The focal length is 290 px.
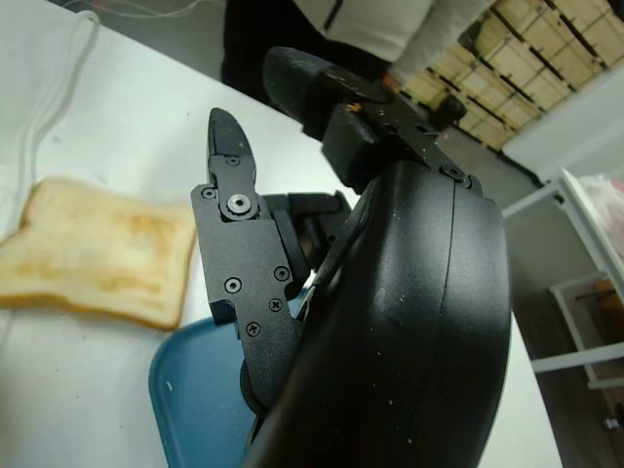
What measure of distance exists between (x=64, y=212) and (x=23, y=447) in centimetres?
16.6

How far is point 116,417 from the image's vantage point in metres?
0.20

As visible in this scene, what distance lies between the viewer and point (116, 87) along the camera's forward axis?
322mm

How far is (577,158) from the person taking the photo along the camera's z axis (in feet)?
11.16

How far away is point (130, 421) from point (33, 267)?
0.435 ft

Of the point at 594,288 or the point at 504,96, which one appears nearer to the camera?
the point at 594,288

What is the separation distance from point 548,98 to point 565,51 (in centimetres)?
46.0

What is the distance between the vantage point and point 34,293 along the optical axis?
0.681ft

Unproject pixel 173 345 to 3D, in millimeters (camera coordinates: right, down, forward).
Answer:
(-101, 92, 230)

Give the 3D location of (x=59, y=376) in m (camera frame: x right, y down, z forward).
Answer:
(-0.162, 0.100, 0.193)

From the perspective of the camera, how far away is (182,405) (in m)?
0.22

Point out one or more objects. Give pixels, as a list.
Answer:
- person (390, 24)

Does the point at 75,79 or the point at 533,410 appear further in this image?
the point at 533,410

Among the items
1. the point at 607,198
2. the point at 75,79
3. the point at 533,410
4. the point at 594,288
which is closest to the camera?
the point at 75,79

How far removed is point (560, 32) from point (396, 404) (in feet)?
13.25

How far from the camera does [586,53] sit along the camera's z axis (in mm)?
2752

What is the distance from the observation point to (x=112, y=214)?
0.26 meters

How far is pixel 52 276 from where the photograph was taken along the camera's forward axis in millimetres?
217
